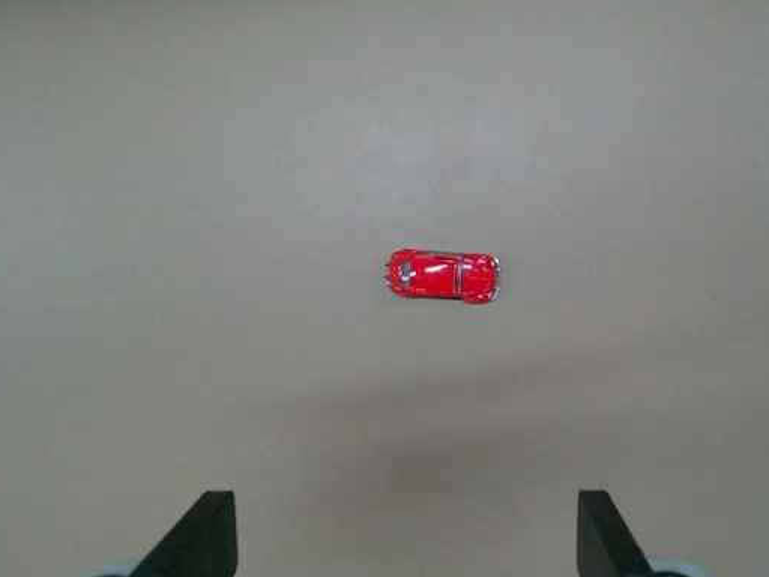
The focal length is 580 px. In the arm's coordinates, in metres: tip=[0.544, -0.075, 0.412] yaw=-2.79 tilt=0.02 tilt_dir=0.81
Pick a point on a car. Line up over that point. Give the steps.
Car: at (418, 275)
Spot straight below the gripper: (442, 305)
Error right in the image ~ -0.021 m
Error up in the image ~ 0.032 m
Image right, in the arm's axes = (cos(yaw), sin(yaw)) = (cos(-2.79), sin(-2.79)) = (-0.939, -0.344)
Image up, in the arm's axes = (-sin(yaw), cos(yaw)) = (0.344, -0.939)
Move = error right * image right + error up * image up = -0.021 * (-0.939, -0.344) + 0.032 * (0.344, -0.939) = (0.031, -0.023) m
New position = tip + move = (0.544, -0.075) + (0.031, -0.023) = (0.575, -0.098) m
Length of the move = sqrt(0.031**2 + (-0.023)**2) = 0.039 m
Lined up already (within 0.02 m)? 0.039 >= 0.02, so no
